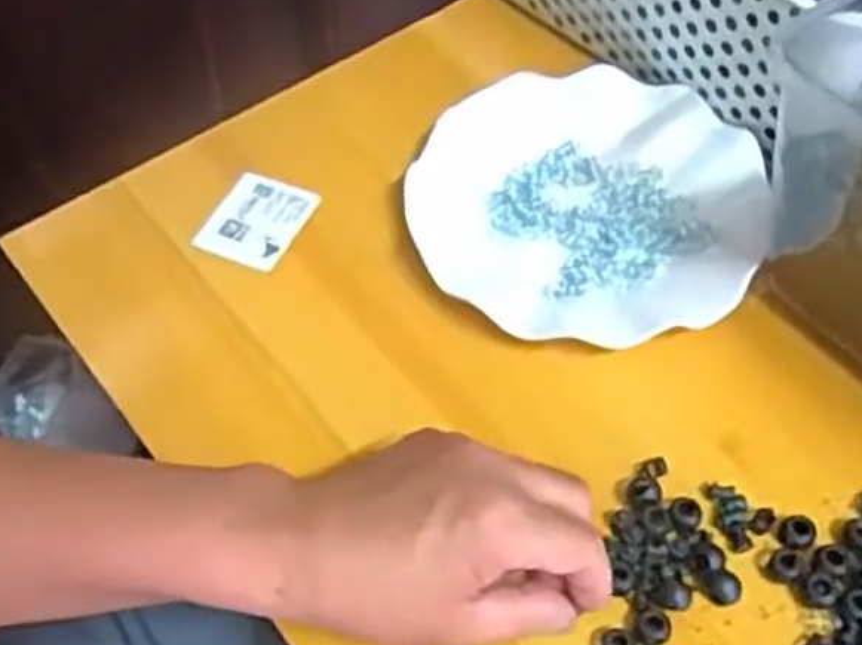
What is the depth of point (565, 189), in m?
0.528
